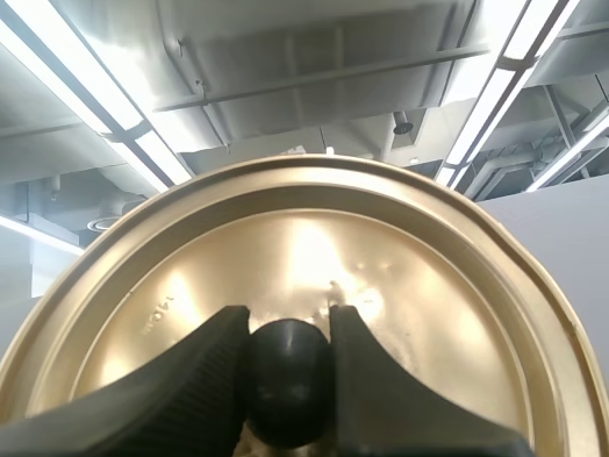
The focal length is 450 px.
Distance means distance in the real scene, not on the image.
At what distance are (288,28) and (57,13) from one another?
2.786 feet

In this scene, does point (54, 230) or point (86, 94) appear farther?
point (54, 230)

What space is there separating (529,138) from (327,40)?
9.481 feet

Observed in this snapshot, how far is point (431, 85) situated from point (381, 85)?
30.0cm

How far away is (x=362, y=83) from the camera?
2375mm

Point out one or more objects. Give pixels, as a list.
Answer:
- gold lid (423,319)

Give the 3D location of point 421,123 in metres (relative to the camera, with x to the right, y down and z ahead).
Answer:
(0.961, -0.861, 3.631)

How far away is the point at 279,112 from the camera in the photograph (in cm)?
252.5

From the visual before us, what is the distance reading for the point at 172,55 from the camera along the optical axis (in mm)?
1954

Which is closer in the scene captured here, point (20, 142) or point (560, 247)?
point (560, 247)

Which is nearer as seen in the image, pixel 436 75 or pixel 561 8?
pixel 561 8

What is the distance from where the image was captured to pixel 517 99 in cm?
392.0

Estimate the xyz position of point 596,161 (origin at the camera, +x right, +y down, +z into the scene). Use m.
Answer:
(2.831, -0.652, 4.133)

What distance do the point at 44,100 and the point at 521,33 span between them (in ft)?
7.169

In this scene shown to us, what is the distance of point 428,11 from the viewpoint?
1.903 metres

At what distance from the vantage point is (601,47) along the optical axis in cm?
231.2

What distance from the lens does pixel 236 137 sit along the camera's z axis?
2.712 metres

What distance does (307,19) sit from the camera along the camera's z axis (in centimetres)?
186.7
